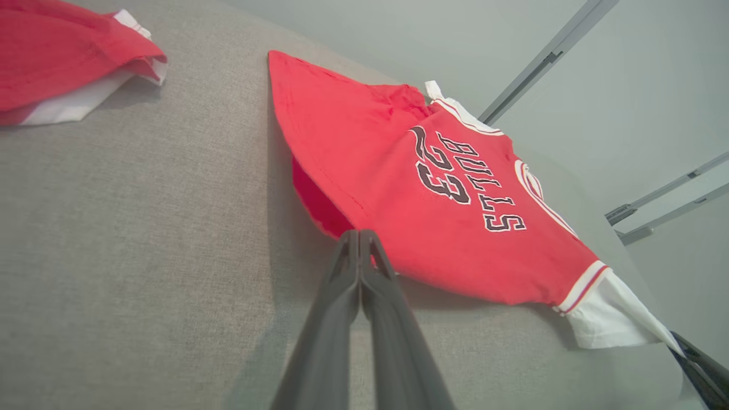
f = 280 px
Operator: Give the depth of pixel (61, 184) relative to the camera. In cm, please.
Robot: 15.5 centimeters.
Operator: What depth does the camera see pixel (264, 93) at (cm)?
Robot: 27.0 centimeters.
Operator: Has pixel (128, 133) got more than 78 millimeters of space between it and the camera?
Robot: Yes.
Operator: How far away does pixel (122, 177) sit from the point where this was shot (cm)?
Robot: 17.3 centimeters.
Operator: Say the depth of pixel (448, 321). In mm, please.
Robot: 239 millimeters.
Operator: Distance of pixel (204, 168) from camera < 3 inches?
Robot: No.
